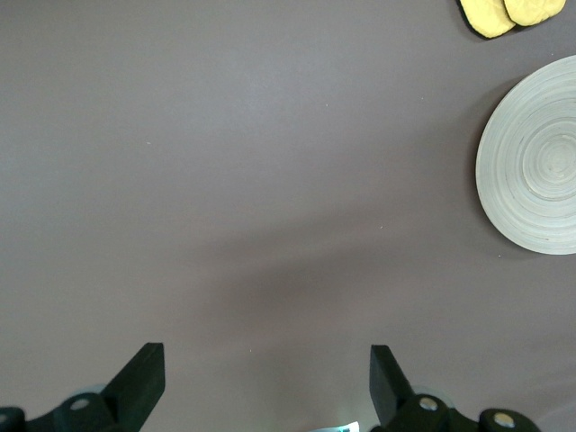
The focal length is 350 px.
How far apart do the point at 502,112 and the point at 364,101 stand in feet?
0.694

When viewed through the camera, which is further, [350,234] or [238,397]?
[238,397]

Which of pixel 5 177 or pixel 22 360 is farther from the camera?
pixel 22 360

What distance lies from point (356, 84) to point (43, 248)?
56.8cm

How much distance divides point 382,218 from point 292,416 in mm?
402

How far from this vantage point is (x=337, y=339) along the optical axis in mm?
612

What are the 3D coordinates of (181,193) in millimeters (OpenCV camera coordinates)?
(-174, -41, 554)

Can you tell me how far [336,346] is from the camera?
0.615 metres

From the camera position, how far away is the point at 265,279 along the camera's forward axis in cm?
58.5

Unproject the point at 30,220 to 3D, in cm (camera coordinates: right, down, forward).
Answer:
(-42.2, 0.0, 55.9)

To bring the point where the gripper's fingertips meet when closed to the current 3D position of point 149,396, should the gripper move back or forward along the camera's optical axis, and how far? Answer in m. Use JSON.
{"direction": "back", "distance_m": 0.028}

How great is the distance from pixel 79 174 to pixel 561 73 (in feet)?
2.467

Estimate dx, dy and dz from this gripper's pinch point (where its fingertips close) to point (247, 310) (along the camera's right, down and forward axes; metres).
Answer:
(-0.064, 0.093, 0.432)

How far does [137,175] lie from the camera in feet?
1.794

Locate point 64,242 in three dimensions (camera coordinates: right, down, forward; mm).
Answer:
(-371, 37, 567)

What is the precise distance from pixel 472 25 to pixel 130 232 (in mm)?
612

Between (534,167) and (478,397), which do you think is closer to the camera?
(534,167)

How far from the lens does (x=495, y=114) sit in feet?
1.730

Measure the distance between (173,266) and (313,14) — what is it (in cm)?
44.7

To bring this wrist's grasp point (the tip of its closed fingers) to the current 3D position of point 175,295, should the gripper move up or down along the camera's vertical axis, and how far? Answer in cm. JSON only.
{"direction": "down", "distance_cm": 6.6}

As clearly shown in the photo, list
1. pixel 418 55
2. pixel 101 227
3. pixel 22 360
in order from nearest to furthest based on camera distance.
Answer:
pixel 418 55 < pixel 101 227 < pixel 22 360

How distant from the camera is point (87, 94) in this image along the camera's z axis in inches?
20.55

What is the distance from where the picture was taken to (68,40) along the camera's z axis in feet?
1.660

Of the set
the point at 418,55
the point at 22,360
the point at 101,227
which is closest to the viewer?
the point at 418,55

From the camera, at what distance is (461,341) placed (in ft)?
2.031

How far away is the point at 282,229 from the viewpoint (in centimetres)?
56.9

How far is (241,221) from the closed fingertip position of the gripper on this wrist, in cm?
41.0
